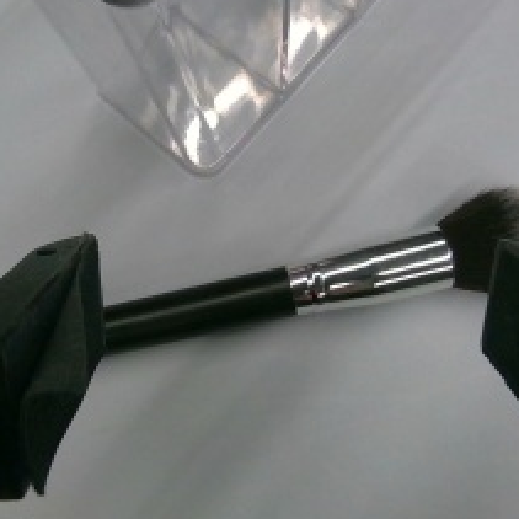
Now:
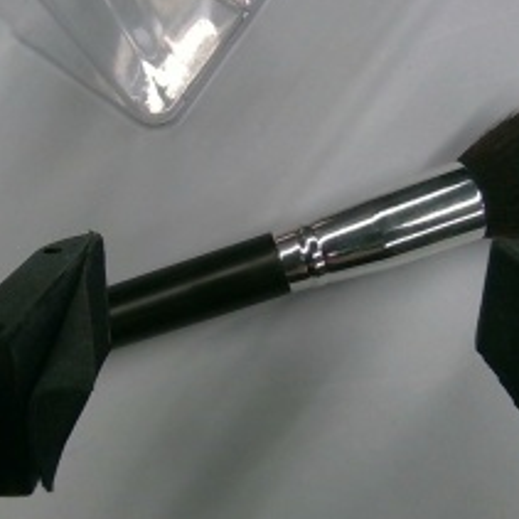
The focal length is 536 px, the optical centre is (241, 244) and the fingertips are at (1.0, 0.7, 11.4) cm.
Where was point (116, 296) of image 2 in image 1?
[136, 308]
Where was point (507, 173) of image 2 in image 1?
[472, 238]
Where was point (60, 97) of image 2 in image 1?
[127, 145]
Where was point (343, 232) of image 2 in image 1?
[342, 271]
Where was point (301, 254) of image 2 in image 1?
[307, 285]
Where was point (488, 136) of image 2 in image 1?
[461, 208]
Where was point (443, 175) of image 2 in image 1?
[424, 235]
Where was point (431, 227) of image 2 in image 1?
[412, 274]
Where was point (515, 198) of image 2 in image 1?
[476, 257]
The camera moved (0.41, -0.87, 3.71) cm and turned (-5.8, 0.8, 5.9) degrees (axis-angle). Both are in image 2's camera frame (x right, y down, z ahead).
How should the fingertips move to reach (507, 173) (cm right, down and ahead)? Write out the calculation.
Same point in image 1: (472, 238)
Lens distortion: small
With the camera's turn undone = (472, 238) rotated by (5.8, -0.8, -5.9) degrees = (460, 160)
Shift in x = 460 - 507 = -47 px
Pixels from centre = 460 - 241 = 219 px
Depth = (focal length × move right - pixels from centre × move ahead) / shift = (536 × 0.41 - 219 × 3.71) / (-47) = (219.76 - 812.49) / (-47) = -592.73 / (-47) = 12.6 cm
Right of the camera = (x - centre x) × depth / focal length = (507 - 241) × 12.6 / 536 = 6.3 cm
Down from the camera = (y - centre y) × depth / focal length = (173 - 244) × 12.6 / 536 = -1.7 cm
From the fingertips = (right, down, depth) - fingertips = (6.3, -1.7, 12.6) - (1.0, 0.7, 11.4) = (5.3, -2.4, 1.2) cm
Between the fingers? no
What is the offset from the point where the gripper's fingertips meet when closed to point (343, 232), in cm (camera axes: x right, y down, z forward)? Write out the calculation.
Same point in image 1: (342, 271)
Lens distortion: small
With the camera's turn undone = (342, 271) rotated by (5.8, -0.8, -5.9) degrees = (334, 207)
Shift in y = 207 - 232 = -25 px
Pixels from centre = 207 - 244 = -37 px
Depth = (focal length × move down - pixels from centre × move ahead) / shift = (536 × (-0.87) - (-37) × 3.71) / (-25) = (-466.32 - (-137.27)) / (-25) = -329.05 / (-25) = 13.2 cm
Right of the camera = (x - centre x) × depth / focal length = (343 - 241) × 13.2 / 536 = 2.5 cm
Down from the camera = (y - centre y) × depth / focal length = (232 - 244) × 13.2 / 536 = -0.3 cm
From the fingertips = (right, down, depth) - fingertips = (2.5, -0.3, 13.2) - (1.0, 0.7, 11.4) = (1.5, -1.0, 1.8) cm
Between the fingers? no
